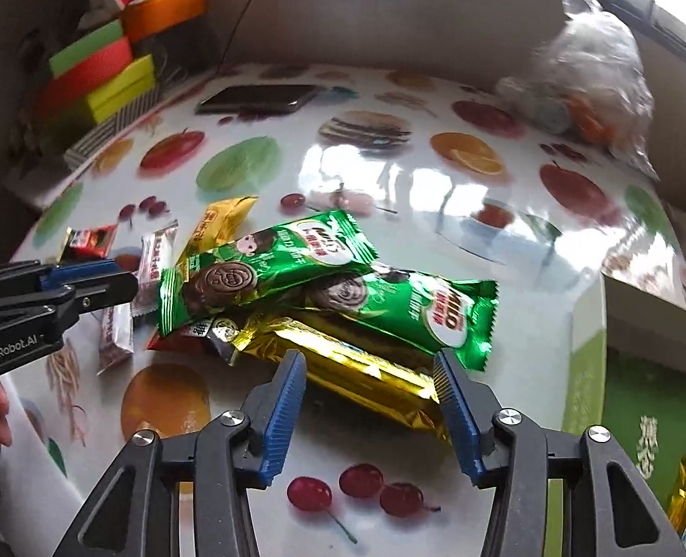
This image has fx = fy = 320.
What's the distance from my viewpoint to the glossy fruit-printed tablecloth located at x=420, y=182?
23.9 cm
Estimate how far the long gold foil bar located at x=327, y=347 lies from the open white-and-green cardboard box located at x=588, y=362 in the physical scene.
13.2 cm
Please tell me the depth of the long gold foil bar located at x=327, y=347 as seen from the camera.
13.9 cm
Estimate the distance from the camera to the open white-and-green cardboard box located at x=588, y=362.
12.0 cm
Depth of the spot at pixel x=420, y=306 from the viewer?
15.7 cm
